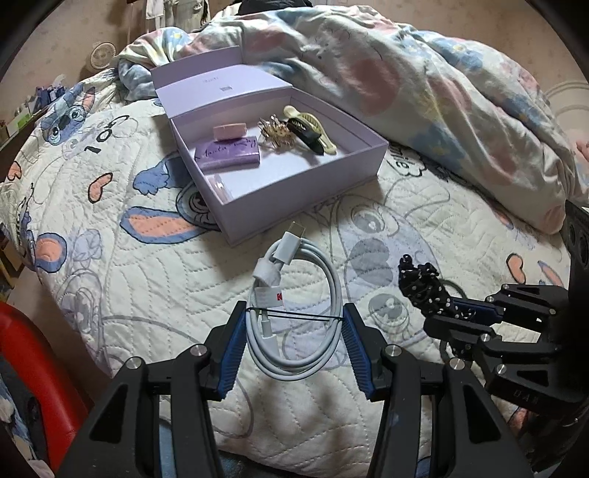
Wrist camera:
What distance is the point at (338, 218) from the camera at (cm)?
Approx. 25.1cm.

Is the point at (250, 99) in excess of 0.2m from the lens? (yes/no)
Yes.

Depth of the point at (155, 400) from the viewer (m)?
Approx. 0.060m.

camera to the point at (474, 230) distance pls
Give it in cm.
Approx. 27.3cm.

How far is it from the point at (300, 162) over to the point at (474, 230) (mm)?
Approx. 290mm.

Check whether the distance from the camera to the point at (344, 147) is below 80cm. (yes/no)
Yes.

